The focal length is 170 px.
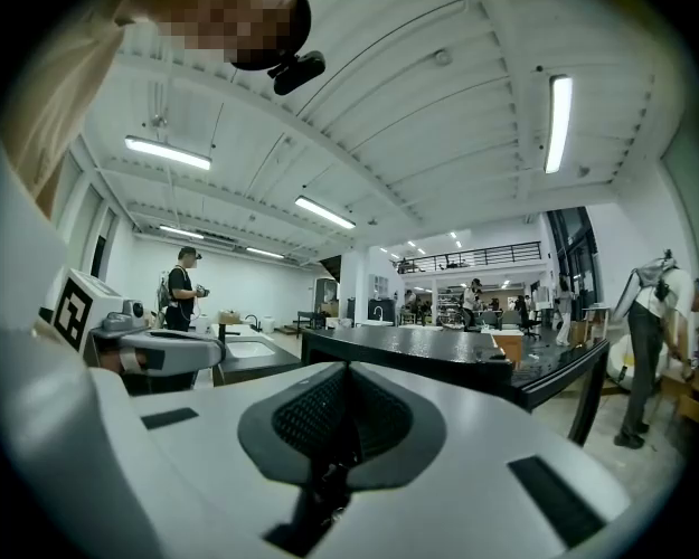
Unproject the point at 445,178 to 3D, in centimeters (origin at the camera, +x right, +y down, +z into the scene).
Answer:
(138.1, -145.6, 202.4)

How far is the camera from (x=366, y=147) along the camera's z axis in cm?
169.8

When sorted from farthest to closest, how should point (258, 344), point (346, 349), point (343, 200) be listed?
point (343, 200) → point (258, 344) → point (346, 349)

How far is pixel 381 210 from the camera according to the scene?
10.053 feet

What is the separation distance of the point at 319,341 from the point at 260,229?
4704mm

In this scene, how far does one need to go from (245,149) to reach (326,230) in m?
2.528

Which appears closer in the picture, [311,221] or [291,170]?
[291,170]

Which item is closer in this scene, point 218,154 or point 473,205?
point 218,154

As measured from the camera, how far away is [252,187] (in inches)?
96.30

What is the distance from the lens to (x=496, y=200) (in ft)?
7.284

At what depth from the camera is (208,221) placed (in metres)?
3.562

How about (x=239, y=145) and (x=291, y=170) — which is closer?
(x=239, y=145)

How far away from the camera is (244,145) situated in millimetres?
1599

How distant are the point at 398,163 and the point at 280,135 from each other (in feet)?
4.933

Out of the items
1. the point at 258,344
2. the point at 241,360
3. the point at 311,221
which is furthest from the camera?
the point at 311,221

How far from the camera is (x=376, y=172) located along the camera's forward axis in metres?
2.117

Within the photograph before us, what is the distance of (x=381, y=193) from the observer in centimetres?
227.0

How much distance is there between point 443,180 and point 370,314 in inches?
120.89

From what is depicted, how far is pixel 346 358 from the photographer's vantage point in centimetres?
29.3

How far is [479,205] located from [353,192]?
226.0 centimetres

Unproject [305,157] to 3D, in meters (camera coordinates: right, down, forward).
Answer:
(-0.567, -1.591, 1.879)

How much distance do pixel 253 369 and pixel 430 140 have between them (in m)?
2.606

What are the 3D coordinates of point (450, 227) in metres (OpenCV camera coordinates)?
(2.035, -1.053, 3.046)
